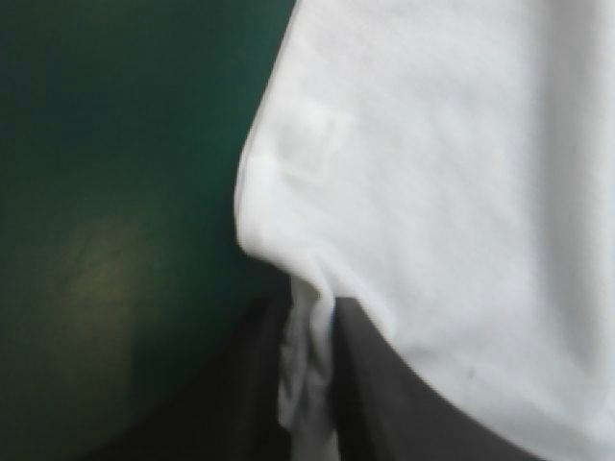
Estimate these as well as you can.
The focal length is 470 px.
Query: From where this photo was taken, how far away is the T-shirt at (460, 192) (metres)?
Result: 0.130 metres
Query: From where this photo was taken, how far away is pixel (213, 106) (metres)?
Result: 0.116 metres
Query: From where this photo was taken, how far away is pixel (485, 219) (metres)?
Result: 0.131 metres
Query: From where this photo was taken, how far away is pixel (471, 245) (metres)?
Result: 0.129 metres
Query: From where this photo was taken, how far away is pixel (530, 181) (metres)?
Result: 0.132 metres
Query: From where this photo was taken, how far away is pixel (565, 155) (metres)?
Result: 0.132 metres
